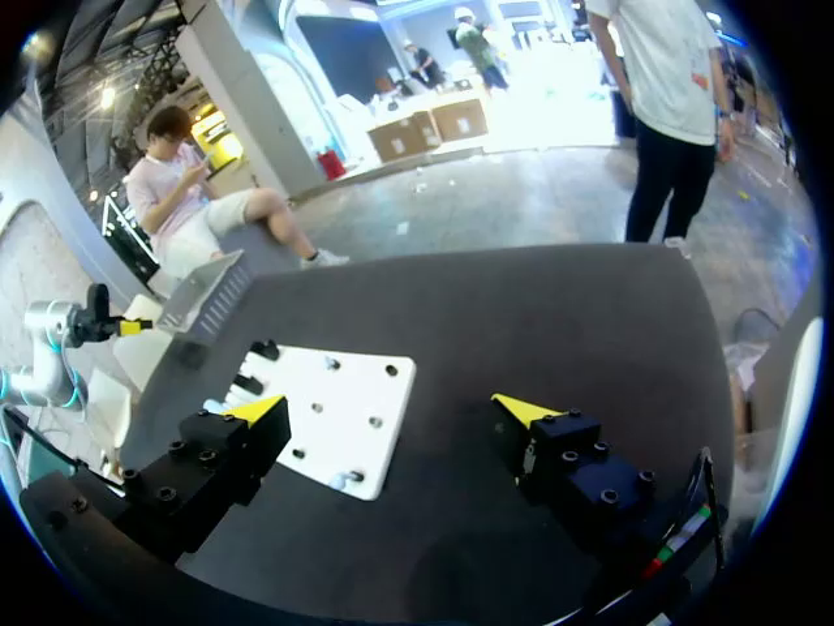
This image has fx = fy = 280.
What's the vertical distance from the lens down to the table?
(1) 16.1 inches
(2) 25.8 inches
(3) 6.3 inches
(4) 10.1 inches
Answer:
(4) 10.1 inches
